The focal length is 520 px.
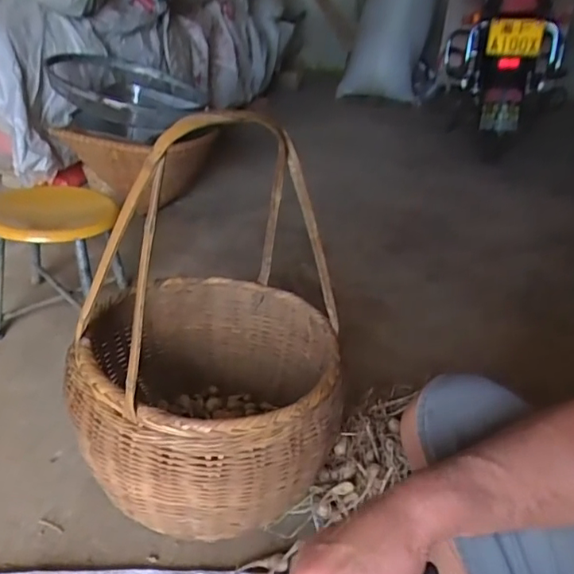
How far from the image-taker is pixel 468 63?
7.839ft

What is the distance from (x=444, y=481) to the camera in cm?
34.0

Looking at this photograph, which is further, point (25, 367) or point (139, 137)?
point (139, 137)

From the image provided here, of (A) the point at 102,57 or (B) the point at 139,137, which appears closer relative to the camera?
(B) the point at 139,137

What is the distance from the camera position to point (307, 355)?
955mm

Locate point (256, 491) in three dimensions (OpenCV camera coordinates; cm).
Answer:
(-3.9, 26.1, 67.0)

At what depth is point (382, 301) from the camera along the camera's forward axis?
1.511 meters

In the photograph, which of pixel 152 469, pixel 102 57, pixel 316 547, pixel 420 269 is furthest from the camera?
pixel 102 57

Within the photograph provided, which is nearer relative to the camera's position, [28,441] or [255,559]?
[255,559]

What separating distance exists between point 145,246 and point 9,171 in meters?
1.658

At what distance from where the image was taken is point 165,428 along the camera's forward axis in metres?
0.620

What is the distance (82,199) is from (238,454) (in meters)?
0.788

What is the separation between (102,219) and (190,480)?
2.388 feet

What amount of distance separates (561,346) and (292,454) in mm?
1061

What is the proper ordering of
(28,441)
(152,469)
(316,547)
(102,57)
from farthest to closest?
(102,57) > (28,441) > (152,469) > (316,547)

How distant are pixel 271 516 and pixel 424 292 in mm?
963

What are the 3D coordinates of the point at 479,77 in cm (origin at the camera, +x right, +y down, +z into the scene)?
(90.4, -98.2, 246.1)

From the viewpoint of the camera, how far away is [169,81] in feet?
6.761

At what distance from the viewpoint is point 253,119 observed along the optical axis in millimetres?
618

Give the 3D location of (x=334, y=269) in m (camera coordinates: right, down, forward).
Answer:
(0.141, -0.051, 1.566)

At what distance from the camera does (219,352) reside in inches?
40.93

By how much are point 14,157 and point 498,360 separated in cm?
166.1

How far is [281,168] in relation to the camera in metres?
0.684
